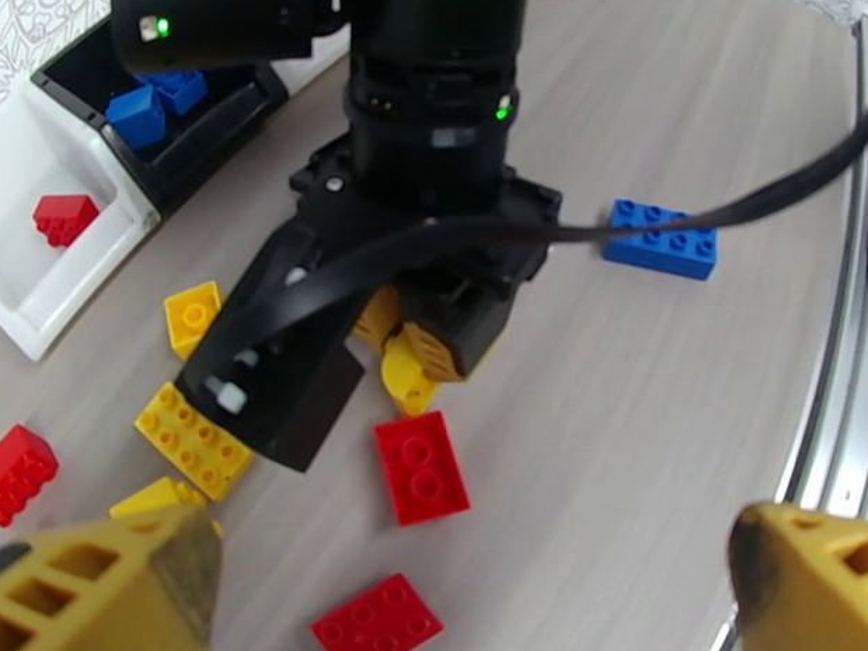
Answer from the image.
Which side of the image would the red lego seen at column 386, row 622 move toward on its way to the yellow brick seen at column 198, row 448, the left or the right?
A. left B. right
Answer: A
In the direction the gripper is pointing, would moving 0.3 m leave the fingertips short of the yellow brick seen at column 198, row 448?
A. Yes B. No
Answer: B
Toward the red lego seen at column 386, row 622 in the image: is the yellow brick seen at column 198, row 448 moved up or down?
A. up B. down
Answer: B
